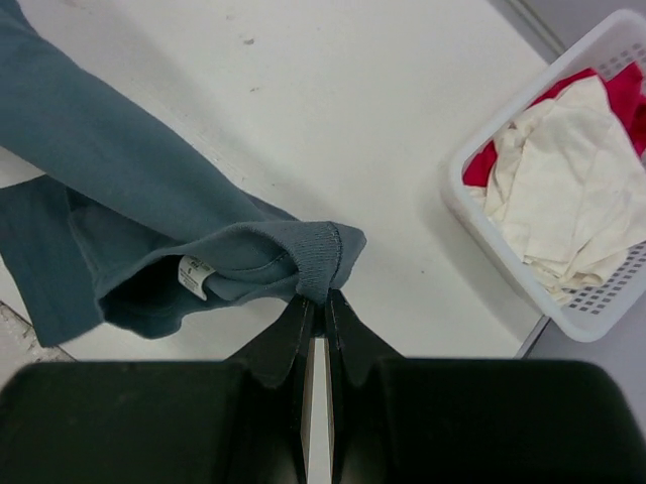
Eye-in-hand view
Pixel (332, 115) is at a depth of 50.2cm.
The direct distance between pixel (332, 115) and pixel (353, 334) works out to 44.4cm.
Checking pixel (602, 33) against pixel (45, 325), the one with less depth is pixel (45, 325).
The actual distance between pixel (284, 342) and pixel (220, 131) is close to 42.3cm.
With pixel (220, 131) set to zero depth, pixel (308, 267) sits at -34.3cm.
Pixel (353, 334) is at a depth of 9.6cm.
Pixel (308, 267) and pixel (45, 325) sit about 41.6cm from each other.
